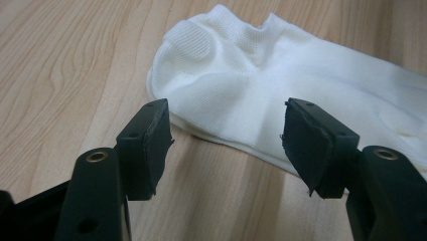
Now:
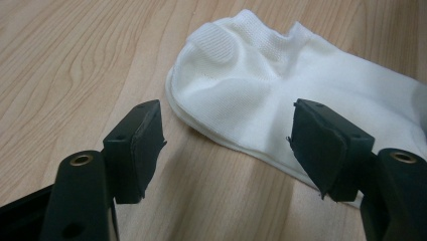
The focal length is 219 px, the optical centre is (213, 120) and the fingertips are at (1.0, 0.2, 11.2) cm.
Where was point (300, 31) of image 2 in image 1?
[275, 22]
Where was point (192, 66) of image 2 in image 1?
[171, 64]
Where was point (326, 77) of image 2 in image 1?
[302, 67]
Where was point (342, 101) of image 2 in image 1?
[318, 87]
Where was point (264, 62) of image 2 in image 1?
[241, 55]
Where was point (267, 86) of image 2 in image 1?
[245, 79]
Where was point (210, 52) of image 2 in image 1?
[187, 49]
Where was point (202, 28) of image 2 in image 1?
[178, 26]
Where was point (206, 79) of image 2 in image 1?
[186, 76]
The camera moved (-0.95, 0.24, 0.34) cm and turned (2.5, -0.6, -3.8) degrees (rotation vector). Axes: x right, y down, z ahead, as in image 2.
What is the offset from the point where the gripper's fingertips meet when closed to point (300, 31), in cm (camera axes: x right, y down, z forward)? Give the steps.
Match in image 1: (275, 22)
Lens distortion: small
With the camera's turn undone = (275, 22) rotated by (-2.5, 0.6, 3.8) degrees = (282, 37)
Shift in x = 282 - 300 = -18 px
Pixels from centre = 282 - 213 = 69 px
Depth = (focal length * move right - pixels from centre * move ahead) / shift = (219 * (-0.95) - 69 * 0.34) / (-18) = (-208.05 - 23.46) / (-18) = -231.51 / (-18) = 12.9 cm
Right of the camera = (x - centre x) * depth / focal length = (300 - 213) * 12.9 / 219 = 5.1 cm
Down from the camera = (y - centre y) * depth / focal length = (31 - 120) * 12.9 / 219 = -5.2 cm
Offset = (right, down, depth) - fingertips = (5.1, -5.2, 12.9) - (1.0, 0.2, 11.2) = (4.1, -5.4, 1.7) cm
Between the fingers? no
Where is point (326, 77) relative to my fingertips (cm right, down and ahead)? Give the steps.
Match in image 1: (302, 67)
Lens distortion: small
With the camera's turn undone = (302, 67) rotated by (-2.5, 0.6, 3.8) degrees = (307, 83)
Shift in x = 307 - 326 = -19 px
Pixels from centre = 307 - 213 = 94 px
Depth = (focal length * move right - pixels from centre * move ahead) / shift = (219 * (-0.95) - 94 * 0.34) / (-19) = (-208.05 - 31.96) / (-19) = -240.01 / (-19) = 12.6 cm
Right of the camera = (x - centre x) * depth / focal length = (326 - 213) * 12.6 / 219 = 6.5 cm
Down from the camera = (y - centre y) * depth / focal length = (77 - 120) * 12.6 / 219 = -2.5 cm
Offset = (right, down, depth) - fingertips = (6.5, -2.5, 12.6) - (1.0, 0.2, 11.2) = (5.5, -2.7, 1.4) cm
Between the fingers? no
